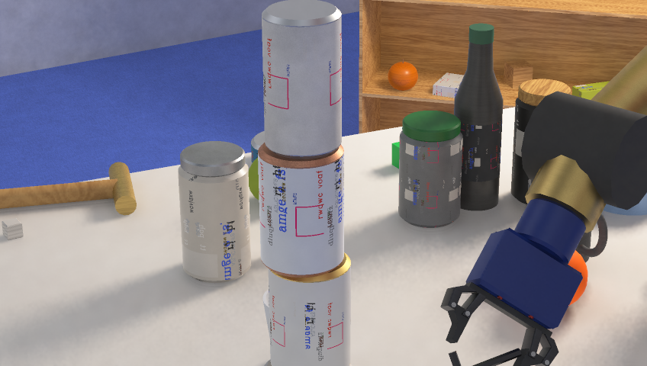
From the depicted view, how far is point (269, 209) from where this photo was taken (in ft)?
4.006

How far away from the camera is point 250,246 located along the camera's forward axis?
1632 mm

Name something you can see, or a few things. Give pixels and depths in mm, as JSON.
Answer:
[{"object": "block", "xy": [12, 229], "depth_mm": 1714}, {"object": "jar", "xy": [214, 211], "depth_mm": 1572}]

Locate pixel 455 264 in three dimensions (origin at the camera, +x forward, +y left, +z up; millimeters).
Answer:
(1652, -153, -95)

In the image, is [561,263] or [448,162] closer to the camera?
[561,263]

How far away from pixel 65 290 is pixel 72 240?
127mm

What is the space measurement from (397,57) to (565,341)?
2.188 m

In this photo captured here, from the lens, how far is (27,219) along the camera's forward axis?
5.816 ft

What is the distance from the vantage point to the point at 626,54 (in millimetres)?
3468

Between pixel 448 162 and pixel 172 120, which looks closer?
pixel 448 162

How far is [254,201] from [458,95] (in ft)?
0.965

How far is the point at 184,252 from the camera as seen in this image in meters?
1.617

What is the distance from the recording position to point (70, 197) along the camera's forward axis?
180.3cm

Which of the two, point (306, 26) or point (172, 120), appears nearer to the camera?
point (306, 26)

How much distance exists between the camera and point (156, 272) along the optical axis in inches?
64.54

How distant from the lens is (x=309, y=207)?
3.964ft

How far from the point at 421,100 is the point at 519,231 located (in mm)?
2152

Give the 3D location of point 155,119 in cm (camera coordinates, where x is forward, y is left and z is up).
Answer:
(400.1, 47.2, 17.9)
